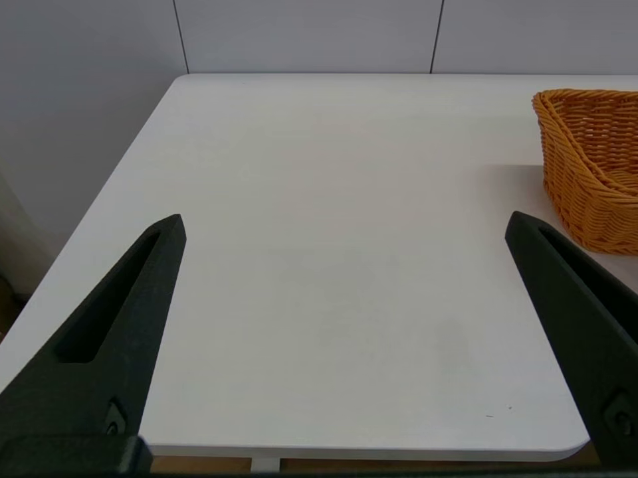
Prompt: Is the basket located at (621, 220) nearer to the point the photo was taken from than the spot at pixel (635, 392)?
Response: no

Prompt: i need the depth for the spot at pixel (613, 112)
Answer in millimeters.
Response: approximately 442 millimeters

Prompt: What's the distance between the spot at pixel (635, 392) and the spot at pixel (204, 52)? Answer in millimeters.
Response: approximately 715 millimeters

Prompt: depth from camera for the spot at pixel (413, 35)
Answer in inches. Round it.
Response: approximately 26 inches

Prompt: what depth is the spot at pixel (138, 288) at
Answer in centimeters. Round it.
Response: approximately 9 centimeters

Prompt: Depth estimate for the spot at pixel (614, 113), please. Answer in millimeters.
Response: approximately 443 millimeters

